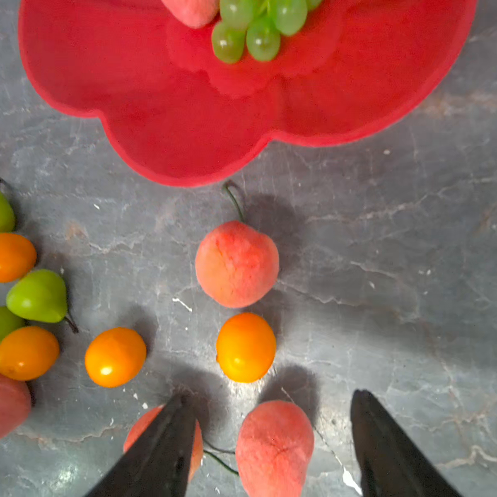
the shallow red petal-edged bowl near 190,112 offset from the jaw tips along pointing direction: 10.8 centimeters.
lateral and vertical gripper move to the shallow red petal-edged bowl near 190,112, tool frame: 4.7 centimeters to the left and 8.1 centimeters up.
